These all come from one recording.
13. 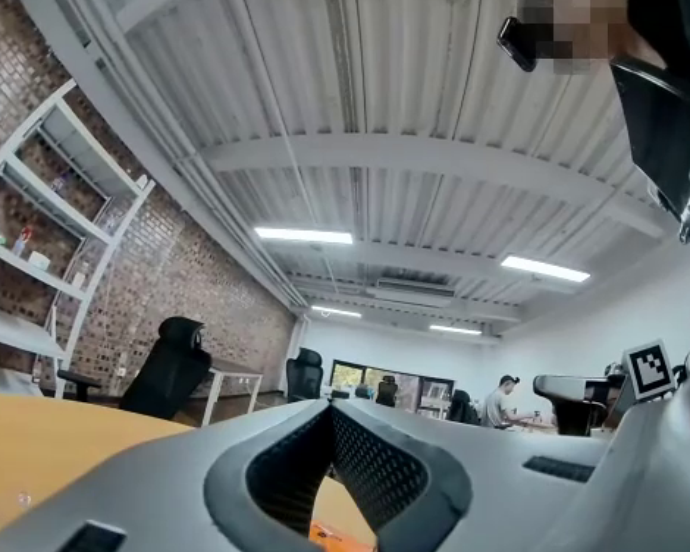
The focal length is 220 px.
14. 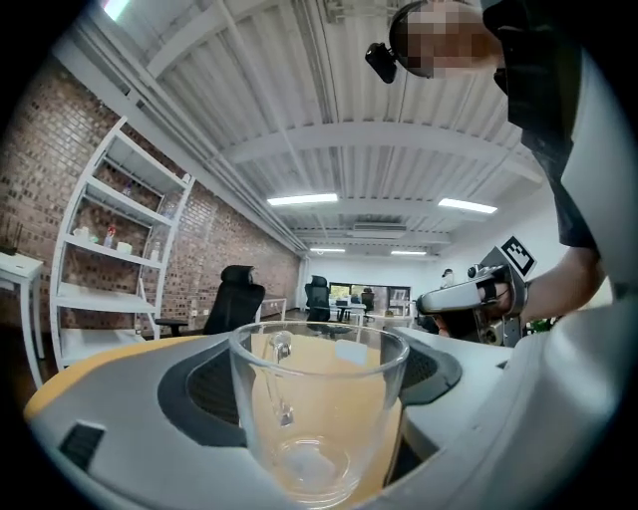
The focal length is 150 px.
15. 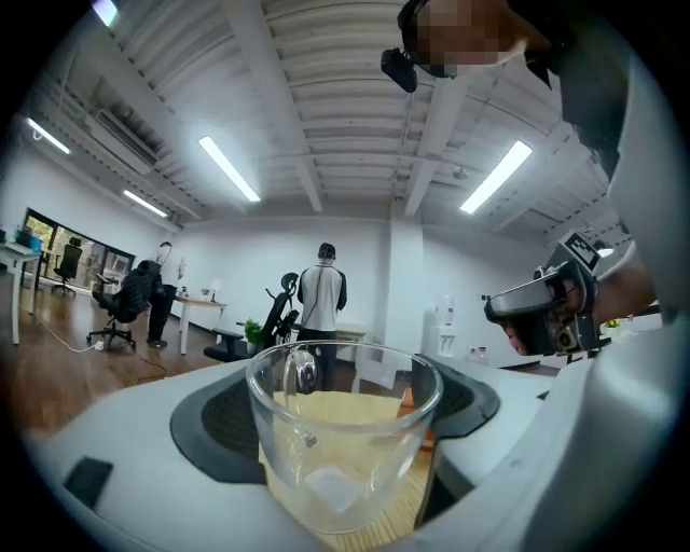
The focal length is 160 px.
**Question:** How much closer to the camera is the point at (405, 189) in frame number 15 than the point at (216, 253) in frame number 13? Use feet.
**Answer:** 1.8 ft

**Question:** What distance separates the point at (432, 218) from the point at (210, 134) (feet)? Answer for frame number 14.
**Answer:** 16.4 ft

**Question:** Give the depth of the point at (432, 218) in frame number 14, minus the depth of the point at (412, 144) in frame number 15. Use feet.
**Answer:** 5.7 ft

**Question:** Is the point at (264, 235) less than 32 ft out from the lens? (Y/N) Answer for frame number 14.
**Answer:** Y

